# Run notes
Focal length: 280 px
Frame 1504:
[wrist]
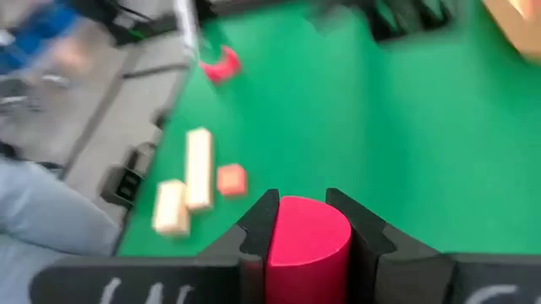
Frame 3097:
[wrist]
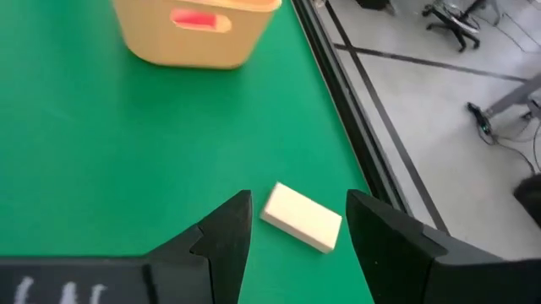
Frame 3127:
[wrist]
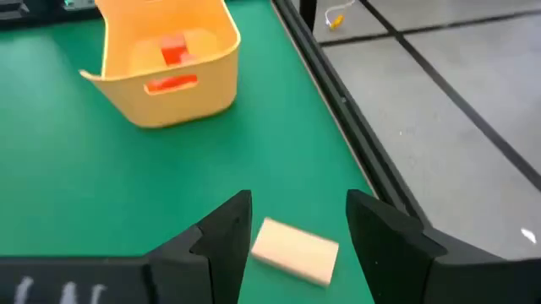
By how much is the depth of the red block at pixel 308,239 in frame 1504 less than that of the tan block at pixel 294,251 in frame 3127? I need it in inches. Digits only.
5

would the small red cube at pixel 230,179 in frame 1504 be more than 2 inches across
no

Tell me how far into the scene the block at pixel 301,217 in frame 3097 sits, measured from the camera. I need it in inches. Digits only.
8

